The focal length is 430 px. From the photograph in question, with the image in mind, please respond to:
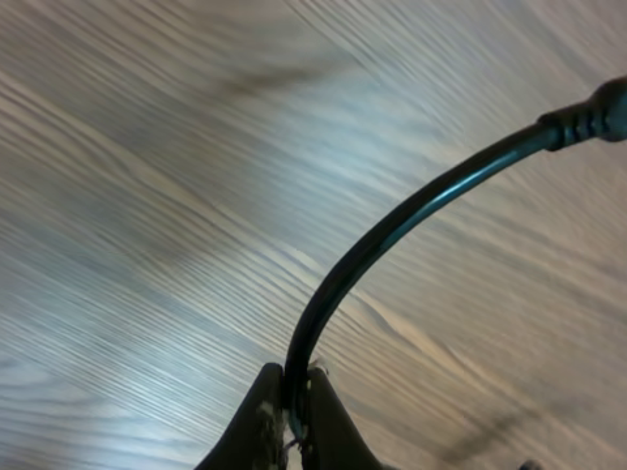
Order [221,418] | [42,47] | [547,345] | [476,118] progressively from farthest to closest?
[547,345] → [221,418] → [476,118] → [42,47]

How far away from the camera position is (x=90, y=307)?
273 mm

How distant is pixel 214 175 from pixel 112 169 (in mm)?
61

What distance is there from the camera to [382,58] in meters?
0.263

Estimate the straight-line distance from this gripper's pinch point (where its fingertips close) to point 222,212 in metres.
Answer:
0.191

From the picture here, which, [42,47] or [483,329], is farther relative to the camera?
[483,329]

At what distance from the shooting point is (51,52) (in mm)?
233

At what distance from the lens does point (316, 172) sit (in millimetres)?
275

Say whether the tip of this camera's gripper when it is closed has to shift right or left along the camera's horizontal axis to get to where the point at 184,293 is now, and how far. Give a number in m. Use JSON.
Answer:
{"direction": "left", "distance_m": 0.082}

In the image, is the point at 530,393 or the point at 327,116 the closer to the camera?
the point at 327,116

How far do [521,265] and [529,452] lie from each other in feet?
0.569

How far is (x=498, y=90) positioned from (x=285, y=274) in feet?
0.608

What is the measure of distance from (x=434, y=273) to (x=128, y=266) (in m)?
0.209

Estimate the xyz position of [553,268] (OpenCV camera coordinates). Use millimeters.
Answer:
(179, 25, 322)

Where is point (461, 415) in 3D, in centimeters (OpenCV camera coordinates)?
(11.9, 14.6, 34.4)

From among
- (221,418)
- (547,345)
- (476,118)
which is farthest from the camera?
(547,345)

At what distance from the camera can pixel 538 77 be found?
0.926 ft

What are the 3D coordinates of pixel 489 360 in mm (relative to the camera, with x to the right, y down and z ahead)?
(137, 98, 335)

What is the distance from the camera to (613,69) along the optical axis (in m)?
0.289

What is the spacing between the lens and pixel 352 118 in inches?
10.61

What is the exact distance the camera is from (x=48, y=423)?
11.40 inches

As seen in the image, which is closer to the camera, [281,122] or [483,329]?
[281,122]

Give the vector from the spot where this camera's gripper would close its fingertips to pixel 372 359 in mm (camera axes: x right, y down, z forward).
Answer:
(48, 59, 222)

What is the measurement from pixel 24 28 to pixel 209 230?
0.153 m

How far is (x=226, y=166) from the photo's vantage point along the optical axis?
0.265m

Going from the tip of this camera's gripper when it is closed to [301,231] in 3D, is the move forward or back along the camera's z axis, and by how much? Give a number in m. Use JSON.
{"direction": "forward", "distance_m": 0.188}

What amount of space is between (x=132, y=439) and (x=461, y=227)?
282 millimetres
